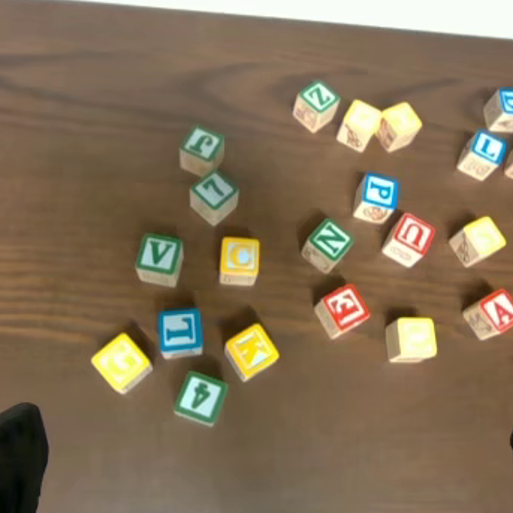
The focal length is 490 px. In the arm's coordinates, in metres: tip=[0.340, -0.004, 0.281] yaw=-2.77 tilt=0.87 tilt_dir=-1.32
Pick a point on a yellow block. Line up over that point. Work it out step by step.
Yellow block: pixel (120, 362)
Where the gripper would land: (214, 459)
Offset right in the picture ≈ -0.071 m
Offset up in the picture ≈ 0.062 m
Picture right, in the arm's axes = (cos(yaw), sin(yaw)) = (cos(-2.77), sin(-2.77)) = (-0.932, -0.363)
Picture up, in the arm's axes = (-sin(yaw), cos(yaw)) = (0.363, -0.932)
Move = offset right × picture right + offset up × picture up = -0.071 × (-0.932, -0.363) + 0.062 × (0.363, -0.932) = (0.089, -0.032) m
New position = tip + move = (0.340, -0.004) + (0.089, -0.032) = (0.429, -0.036) m
Distance to move = √(0.089² + (-0.032)²) = 0.095 m
Lined up already (within 0.02 m)? 0.095 ≥ 0.02, so no
